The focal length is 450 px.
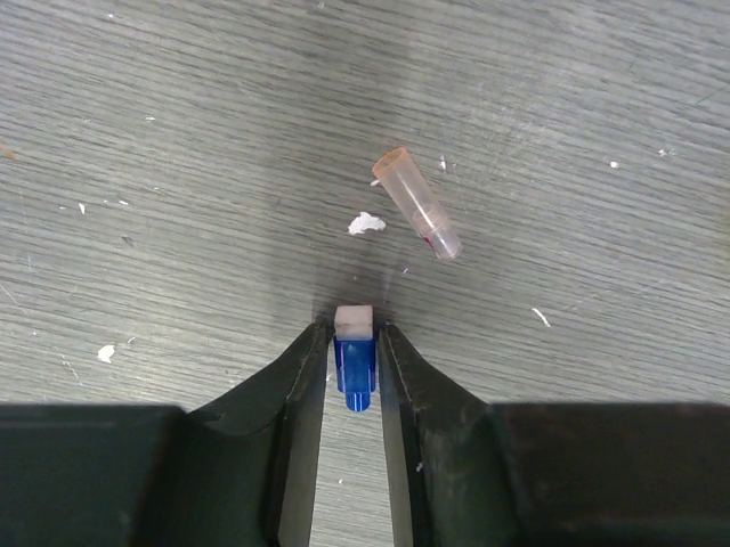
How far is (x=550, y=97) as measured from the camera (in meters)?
0.109

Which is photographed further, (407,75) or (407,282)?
(407,282)

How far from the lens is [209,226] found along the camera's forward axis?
0.431 feet

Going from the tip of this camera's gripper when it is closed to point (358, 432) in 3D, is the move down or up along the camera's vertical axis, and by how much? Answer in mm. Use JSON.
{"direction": "down", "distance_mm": 43}

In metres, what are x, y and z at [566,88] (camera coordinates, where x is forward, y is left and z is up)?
(0.108, -0.050, 0.046)

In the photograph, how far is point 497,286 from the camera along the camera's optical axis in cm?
13.9

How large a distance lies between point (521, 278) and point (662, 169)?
1.82 inches

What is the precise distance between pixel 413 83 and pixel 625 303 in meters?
0.095

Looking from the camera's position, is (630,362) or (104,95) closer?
(104,95)

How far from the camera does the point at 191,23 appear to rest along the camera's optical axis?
0.104 meters

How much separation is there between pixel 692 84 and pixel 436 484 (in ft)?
0.372

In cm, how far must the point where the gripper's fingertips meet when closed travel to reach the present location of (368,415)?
4.2

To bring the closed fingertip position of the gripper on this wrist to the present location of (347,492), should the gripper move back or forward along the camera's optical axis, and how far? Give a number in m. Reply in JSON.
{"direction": "forward", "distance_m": 0.049}

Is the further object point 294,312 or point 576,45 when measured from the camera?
point 294,312

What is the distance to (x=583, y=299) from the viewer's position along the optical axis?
14.0 cm

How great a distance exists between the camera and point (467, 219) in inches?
5.00

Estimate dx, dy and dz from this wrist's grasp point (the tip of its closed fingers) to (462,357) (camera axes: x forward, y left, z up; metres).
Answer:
(0.005, -0.038, -0.009)

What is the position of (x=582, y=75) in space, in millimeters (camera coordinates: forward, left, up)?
(106, -54, 49)

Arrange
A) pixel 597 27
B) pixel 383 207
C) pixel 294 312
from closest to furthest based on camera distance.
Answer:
pixel 597 27, pixel 383 207, pixel 294 312

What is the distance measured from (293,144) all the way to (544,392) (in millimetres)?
122

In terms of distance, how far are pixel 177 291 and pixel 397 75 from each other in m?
0.094

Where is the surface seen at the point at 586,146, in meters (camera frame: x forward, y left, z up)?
(0.115, -0.059, 0.034)

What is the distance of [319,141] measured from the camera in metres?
0.117

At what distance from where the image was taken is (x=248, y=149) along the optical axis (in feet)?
0.390

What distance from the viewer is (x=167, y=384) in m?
0.167

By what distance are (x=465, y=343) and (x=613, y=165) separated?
0.069m

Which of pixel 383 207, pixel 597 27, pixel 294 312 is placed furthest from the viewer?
pixel 294 312
